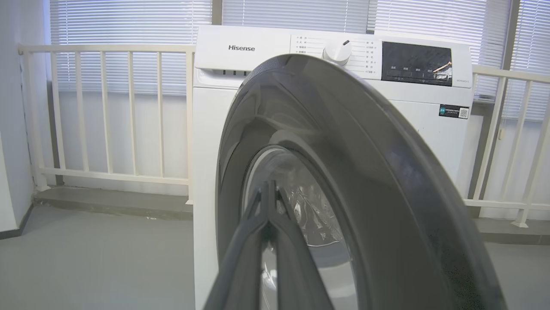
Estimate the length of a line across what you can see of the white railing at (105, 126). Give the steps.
Actual size ≈ 73.7 cm
Edges: (104, 178), (107, 44)
Size in the image = √((107 − 104)² + (178 − 44)²) = 134 px
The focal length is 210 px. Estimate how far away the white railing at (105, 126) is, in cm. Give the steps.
Depth = focal length × actual size / size in the image = 210 × 73.7 / 134 = 115.5 cm
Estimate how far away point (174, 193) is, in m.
1.320
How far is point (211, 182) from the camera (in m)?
0.451
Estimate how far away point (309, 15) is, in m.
1.140
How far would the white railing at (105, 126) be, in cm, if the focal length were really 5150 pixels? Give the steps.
Depth = focal length × actual size / size in the image = 5150 × 73.7 / 134 = 2832.5 cm
